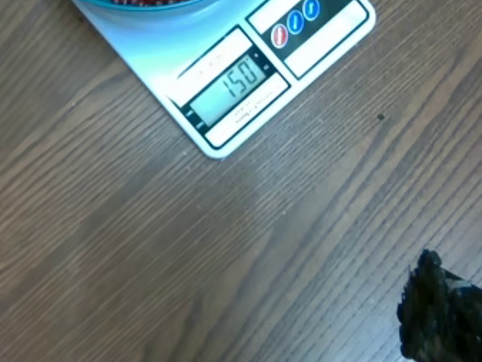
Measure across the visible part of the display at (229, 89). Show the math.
True size ~ 5.2 cm
Edges: (198, 116), (256, 66)
Size in pixels = sqrt((256 - 198)**2 + (116 - 66)**2) = 77 px
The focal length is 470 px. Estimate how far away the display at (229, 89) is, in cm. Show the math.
Depth = focal length * true size / size in pixels = 470 * 5.2 / 77 = 31.7 cm
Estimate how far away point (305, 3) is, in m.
0.315
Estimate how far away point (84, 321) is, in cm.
32.3
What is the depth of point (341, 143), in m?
0.324
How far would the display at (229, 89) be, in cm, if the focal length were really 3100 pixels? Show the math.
Depth = focal length * true size / size in pixels = 3100 * 5.2 / 77 = 209.4 cm
